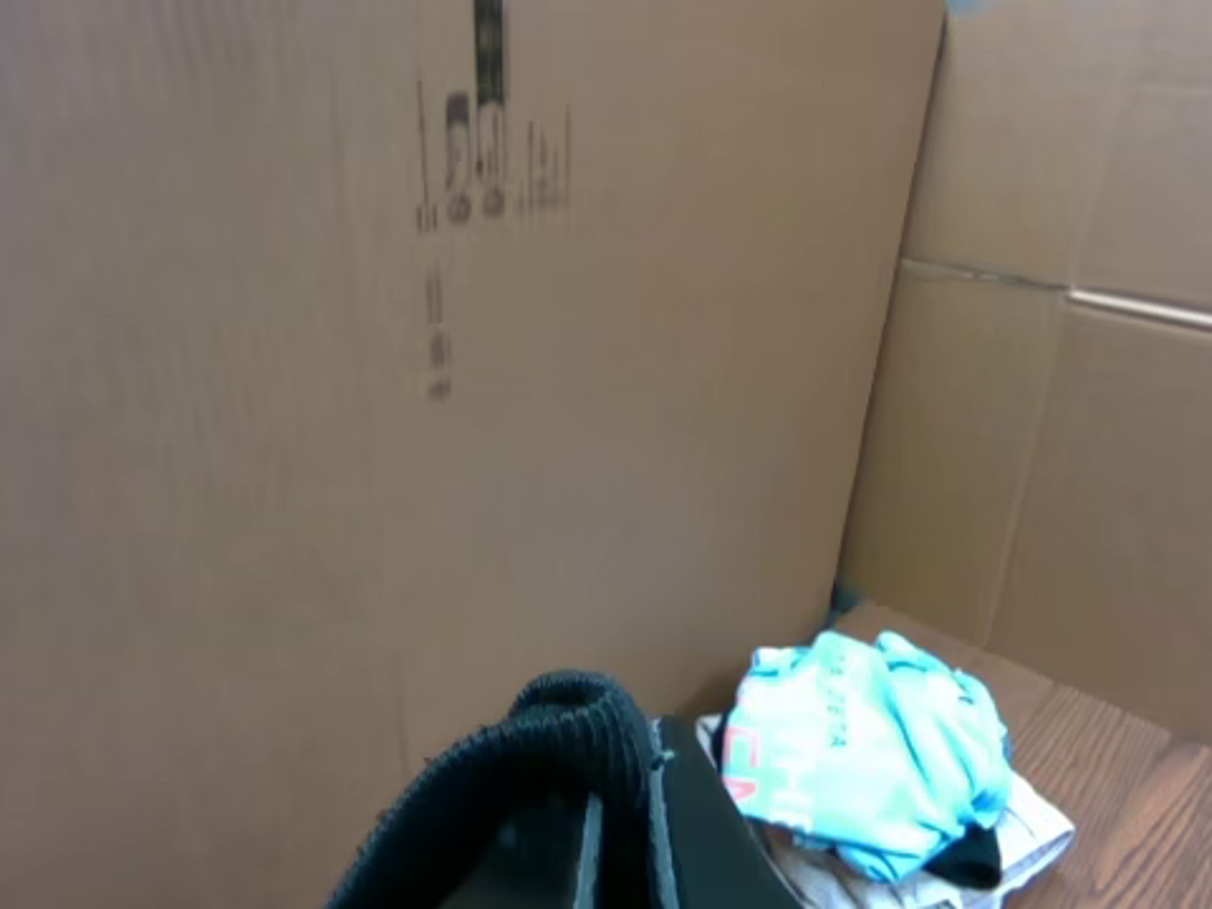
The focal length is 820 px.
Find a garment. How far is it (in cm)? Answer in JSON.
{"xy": [867, 761], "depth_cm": 66.5}
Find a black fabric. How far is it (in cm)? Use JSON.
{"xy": [968, 862], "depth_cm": 65.1}
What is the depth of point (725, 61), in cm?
58.0
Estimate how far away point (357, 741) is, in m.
0.53
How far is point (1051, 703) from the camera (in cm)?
95.3
